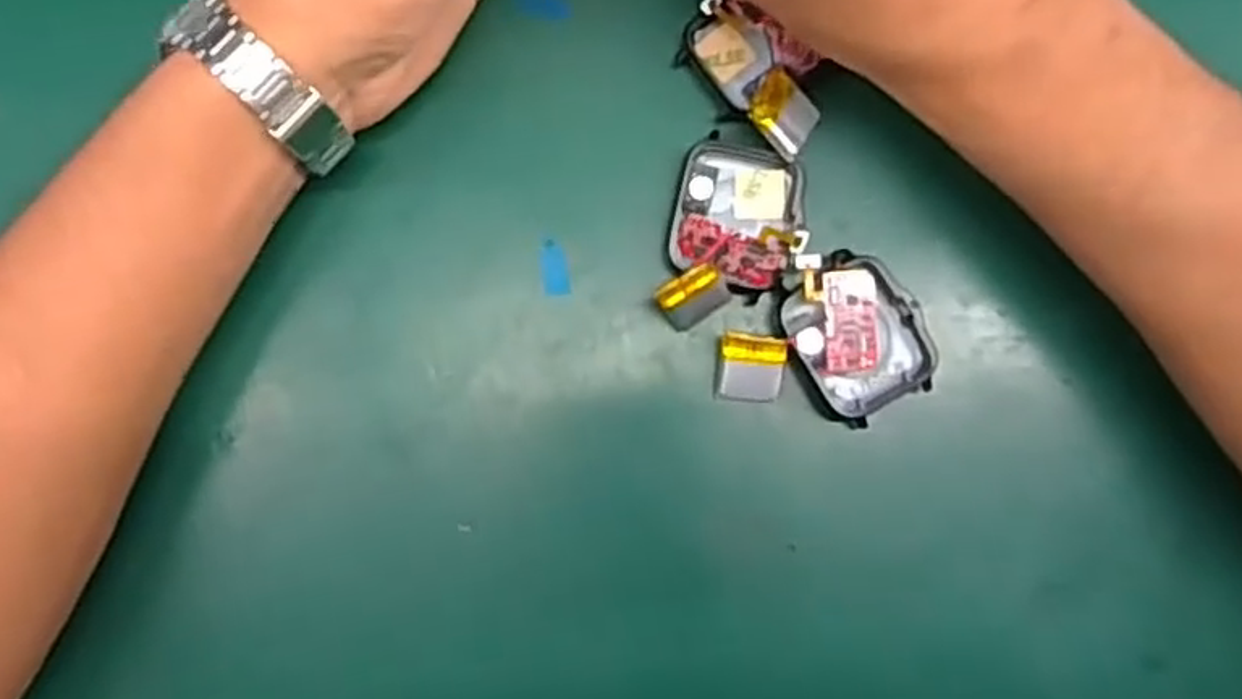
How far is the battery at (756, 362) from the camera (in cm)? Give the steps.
Edge pixels: (718, 360), (787, 360)
Actual size ≈ 2.1 cm
Apparent size = 787 - 718 = 69 px
Focal length ≈ 1010 px
Distance from the camera = focal length * actual size / apparent size = 1010 * 2.1 / 69 = 30.7 cm
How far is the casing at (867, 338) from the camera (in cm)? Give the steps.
Edge pixels: (804, 254), (890, 404)
Actual size ≈ 5.3 cm
Apparent size = sqrt((890 - 804)^2 + (404 - 254)^2) = 173 px
Distance from the camera = focal length * actual size / apparent size = 1010 * 5.3 / 173 = 30.9 cm
